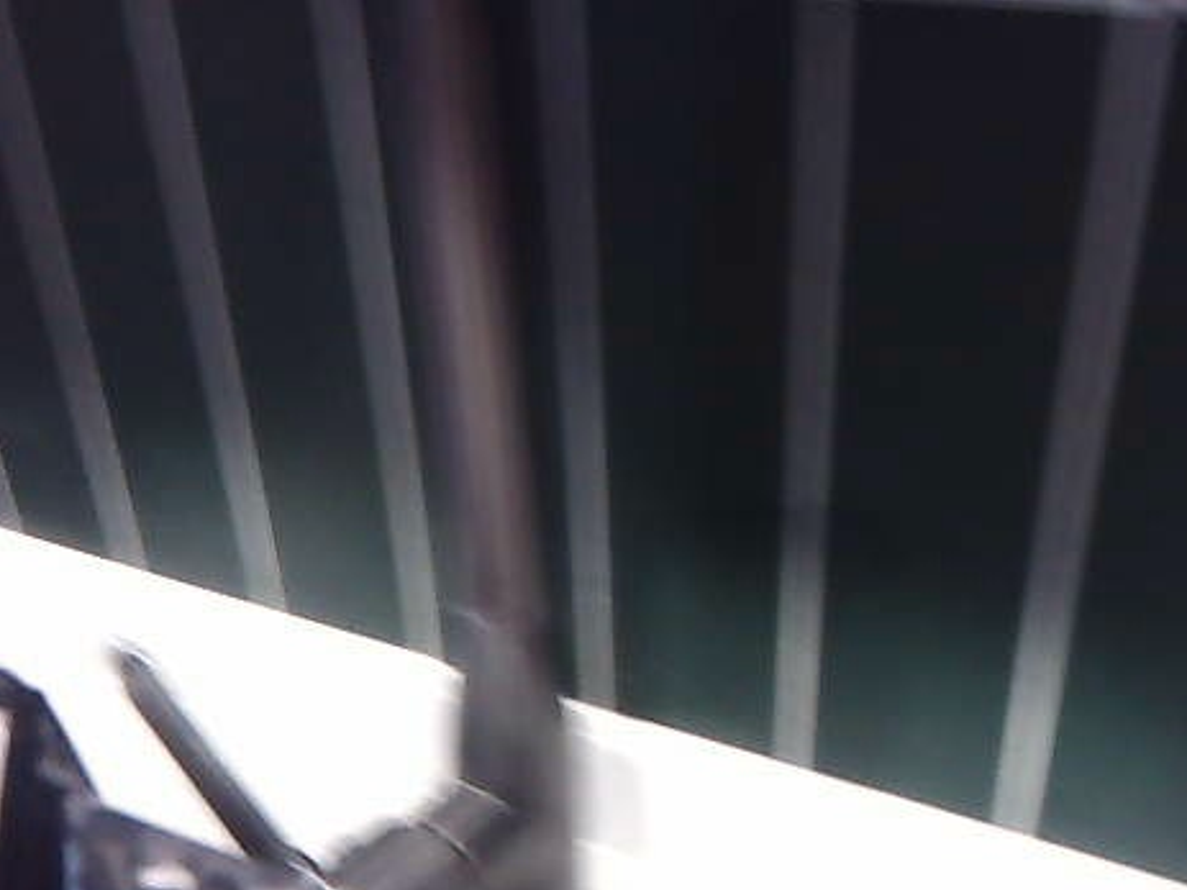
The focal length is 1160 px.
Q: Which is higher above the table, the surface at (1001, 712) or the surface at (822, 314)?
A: surface at (822, 314)
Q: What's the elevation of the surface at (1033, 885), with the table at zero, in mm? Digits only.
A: 51
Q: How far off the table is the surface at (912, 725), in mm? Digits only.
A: 87
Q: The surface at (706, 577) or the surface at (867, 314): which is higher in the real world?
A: surface at (867, 314)
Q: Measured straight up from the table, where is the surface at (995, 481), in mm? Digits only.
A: 176
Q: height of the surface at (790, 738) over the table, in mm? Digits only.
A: 68
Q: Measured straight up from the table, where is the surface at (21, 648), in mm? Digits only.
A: 0
